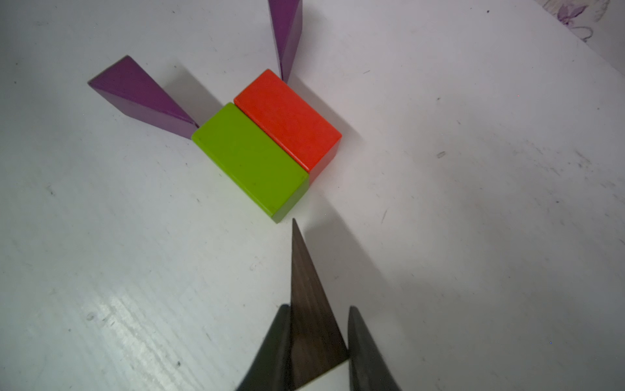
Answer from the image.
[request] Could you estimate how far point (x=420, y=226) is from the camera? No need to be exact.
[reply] approximately 15 centimetres
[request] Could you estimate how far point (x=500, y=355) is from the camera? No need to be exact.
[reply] approximately 13 centimetres
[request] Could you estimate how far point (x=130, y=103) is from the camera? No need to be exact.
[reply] approximately 12 centimetres
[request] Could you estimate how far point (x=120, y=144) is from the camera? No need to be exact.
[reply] approximately 14 centimetres
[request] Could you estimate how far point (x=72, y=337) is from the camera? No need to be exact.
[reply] approximately 12 centimetres
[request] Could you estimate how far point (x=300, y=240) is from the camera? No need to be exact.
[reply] approximately 10 centimetres
